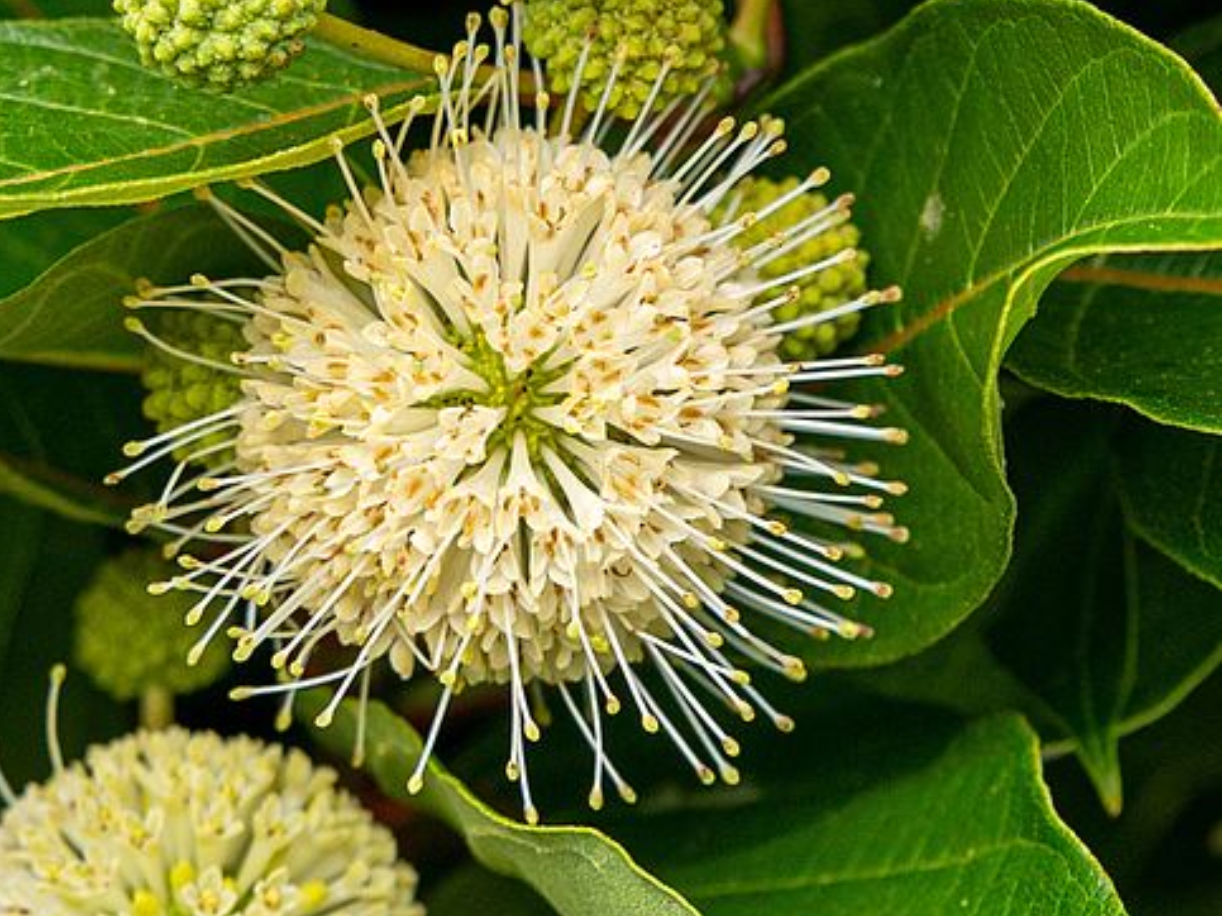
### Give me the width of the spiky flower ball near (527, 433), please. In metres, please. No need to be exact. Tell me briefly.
Approximately 0.04 m.

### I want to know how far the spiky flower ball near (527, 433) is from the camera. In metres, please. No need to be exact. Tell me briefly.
0.16 m.

